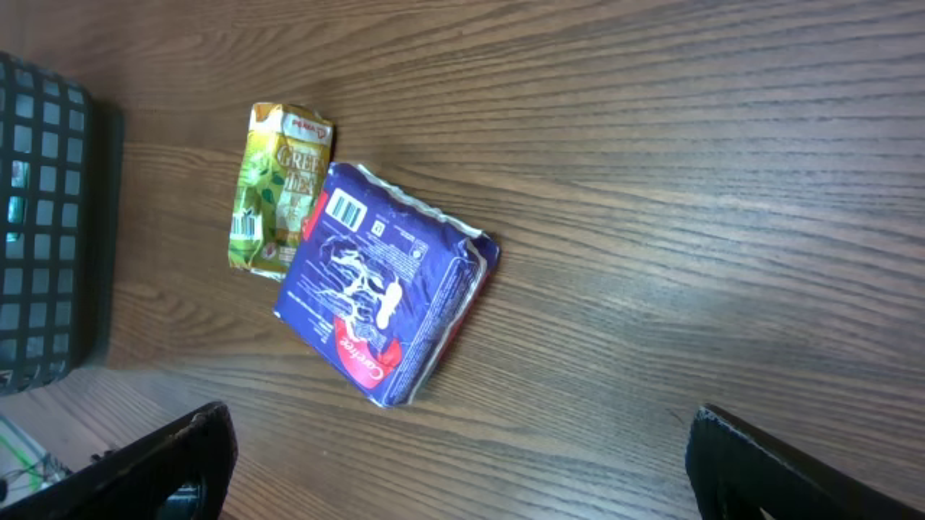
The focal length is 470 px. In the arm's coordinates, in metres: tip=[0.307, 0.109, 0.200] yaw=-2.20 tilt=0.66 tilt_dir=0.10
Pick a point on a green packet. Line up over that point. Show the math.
Green packet: pixel (286, 152)
Where the gripper would land: (621, 330)
Gap right in the image ≈ -0.243 m
Gap up in the image ≈ 0.128 m
Image right, in the arm's axes = (cos(yaw), sin(yaw)) = (cos(-2.20), sin(-2.20)) = (-0.589, -0.808)
Image up, in the arm's axes = (-sin(yaw), cos(yaw)) = (0.808, -0.589)
Move = gap right · image right + gap up · image up = -0.243 · (-0.589, -0.808) + 0.128 · (0.808, -0.589) = (0.247, 0.121) m
New position = tip + move = (0.307, 0.109) + (0.247, 0.121) = (0.554, 0.230) m
Distance to move = √(0.247² + 0.121²) = 0.275 m
Lined up before moving (within 0.02 m)? 0.275 ≥ 0.02, so no
